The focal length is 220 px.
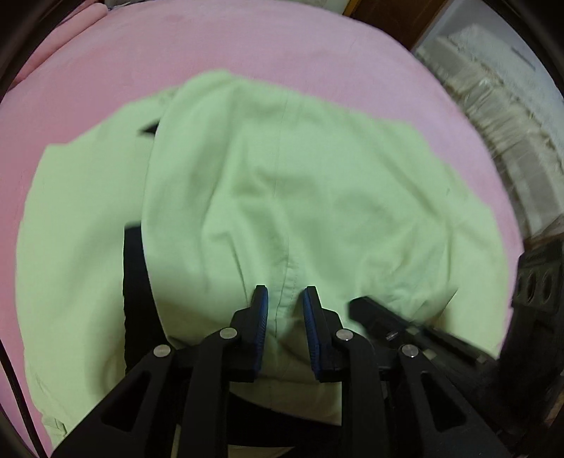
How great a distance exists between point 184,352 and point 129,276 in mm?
67

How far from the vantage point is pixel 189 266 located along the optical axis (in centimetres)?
11.1

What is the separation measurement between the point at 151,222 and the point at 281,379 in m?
0.117

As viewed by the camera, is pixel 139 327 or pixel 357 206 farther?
pixel 357 206

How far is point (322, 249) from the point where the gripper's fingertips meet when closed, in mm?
39

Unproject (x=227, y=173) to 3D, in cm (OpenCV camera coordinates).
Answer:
(-3.4, -4.2, 13.0)

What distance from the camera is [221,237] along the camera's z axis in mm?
119

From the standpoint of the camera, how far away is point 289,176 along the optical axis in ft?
0.442

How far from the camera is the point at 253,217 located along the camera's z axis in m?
0.125

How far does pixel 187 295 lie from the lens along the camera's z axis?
4.25 inches

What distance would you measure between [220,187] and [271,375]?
0.379 feet

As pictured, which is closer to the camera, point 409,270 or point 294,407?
point 294,407

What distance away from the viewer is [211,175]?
0.125 m

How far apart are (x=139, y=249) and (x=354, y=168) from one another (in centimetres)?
15.9

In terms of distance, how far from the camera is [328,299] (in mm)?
128

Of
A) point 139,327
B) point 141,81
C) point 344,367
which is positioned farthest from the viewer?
point 141,81

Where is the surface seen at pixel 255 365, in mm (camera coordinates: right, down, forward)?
(-9, 43, 66)

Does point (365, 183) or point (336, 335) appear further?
point (365, 183)

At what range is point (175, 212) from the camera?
11.2 cm

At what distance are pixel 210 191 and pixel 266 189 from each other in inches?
1.36

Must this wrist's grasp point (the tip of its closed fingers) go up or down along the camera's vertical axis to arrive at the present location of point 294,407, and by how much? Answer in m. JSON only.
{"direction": "down", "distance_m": 0.065}

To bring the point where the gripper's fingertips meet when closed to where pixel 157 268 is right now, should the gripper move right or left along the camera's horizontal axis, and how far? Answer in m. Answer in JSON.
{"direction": "left", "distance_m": 0.068}

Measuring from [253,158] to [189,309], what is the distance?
10.0 cm

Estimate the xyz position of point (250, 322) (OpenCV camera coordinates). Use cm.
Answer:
(-1.3, 3.4, 8.6)

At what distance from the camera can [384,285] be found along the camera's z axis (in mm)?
140

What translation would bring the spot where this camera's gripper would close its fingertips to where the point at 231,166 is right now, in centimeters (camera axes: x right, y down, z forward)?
(-3.1, -8.2, 0.1)

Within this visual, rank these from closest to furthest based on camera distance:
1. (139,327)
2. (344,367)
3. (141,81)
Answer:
(344,367)
(139,327)
(141,81)
